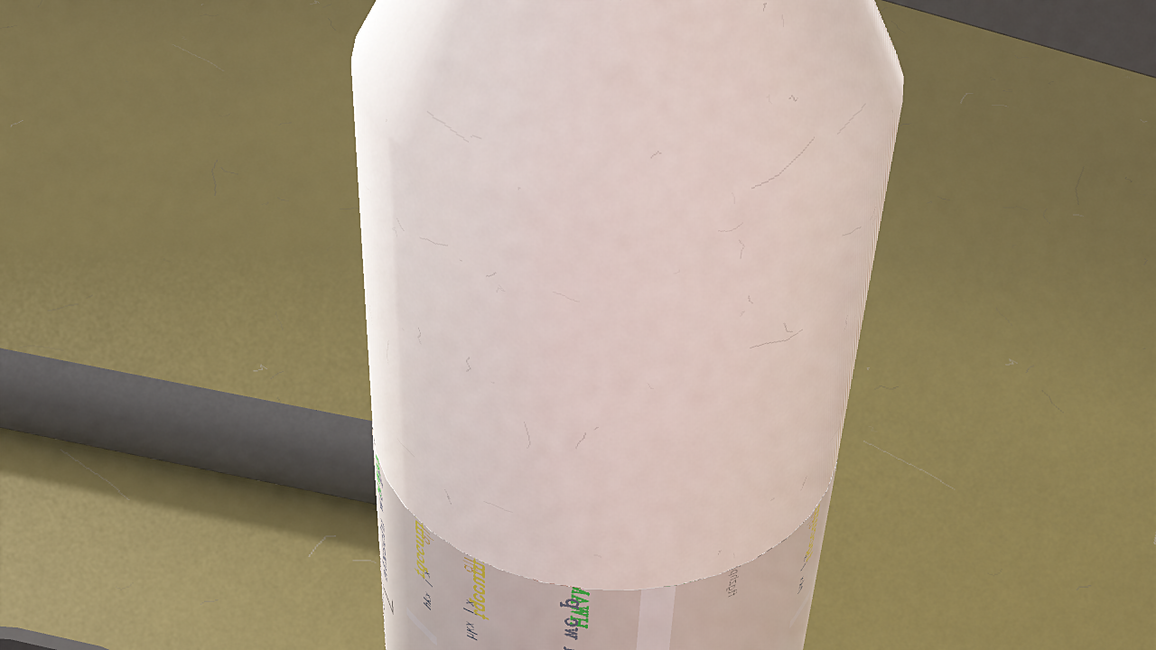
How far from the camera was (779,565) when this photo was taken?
294 mm

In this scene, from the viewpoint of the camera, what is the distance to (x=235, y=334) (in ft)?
1.89

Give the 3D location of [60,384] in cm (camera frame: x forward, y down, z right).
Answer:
(51.4, 1.8, -16.1)

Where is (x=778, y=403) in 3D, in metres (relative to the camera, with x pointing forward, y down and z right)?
(0.264, 0.012, 0.032)

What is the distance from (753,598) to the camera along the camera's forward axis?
294mm

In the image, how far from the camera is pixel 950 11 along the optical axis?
0.50 m

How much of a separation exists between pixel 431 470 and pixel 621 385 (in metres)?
0.04

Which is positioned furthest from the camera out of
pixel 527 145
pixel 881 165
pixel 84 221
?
pixel 84 221

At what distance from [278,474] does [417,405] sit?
0.24 m

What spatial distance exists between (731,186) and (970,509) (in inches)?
12.39

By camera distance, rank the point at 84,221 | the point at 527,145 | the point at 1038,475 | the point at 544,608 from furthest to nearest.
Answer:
the point at 84,221
the point at 1038,475
the point at 544,608
the point at 527,145

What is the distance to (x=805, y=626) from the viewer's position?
0.33 metres

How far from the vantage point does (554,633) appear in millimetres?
288

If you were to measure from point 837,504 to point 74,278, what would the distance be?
283 millimetres

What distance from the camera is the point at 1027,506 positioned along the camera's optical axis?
1.713 ft

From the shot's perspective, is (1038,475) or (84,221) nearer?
(1038,475)

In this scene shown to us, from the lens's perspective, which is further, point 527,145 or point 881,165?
point 881,165

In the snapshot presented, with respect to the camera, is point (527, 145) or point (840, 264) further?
point (840, 264)

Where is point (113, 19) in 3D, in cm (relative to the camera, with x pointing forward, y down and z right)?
(74.3, -13.7, -20.8)

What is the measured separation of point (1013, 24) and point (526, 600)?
0.28m

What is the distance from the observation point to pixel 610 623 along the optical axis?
0.936 ft

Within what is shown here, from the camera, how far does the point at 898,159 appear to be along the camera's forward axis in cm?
67.6

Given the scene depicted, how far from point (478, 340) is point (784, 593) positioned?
86 mm
